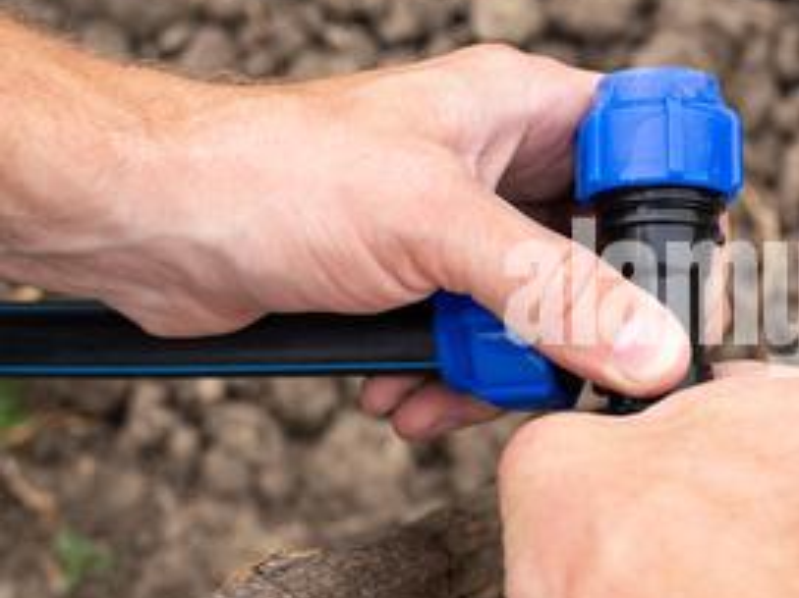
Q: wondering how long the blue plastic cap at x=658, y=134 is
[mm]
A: 43 mm.
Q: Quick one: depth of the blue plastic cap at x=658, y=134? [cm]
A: Roughly 63.2 cm.
